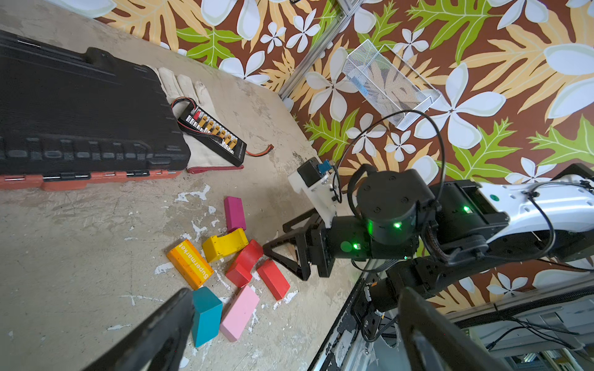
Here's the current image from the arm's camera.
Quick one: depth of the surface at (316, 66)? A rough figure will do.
880 millimetres.
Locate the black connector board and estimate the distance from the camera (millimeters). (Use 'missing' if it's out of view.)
(211, 131), 414 millimetres
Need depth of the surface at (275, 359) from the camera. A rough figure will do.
295 millimetres.
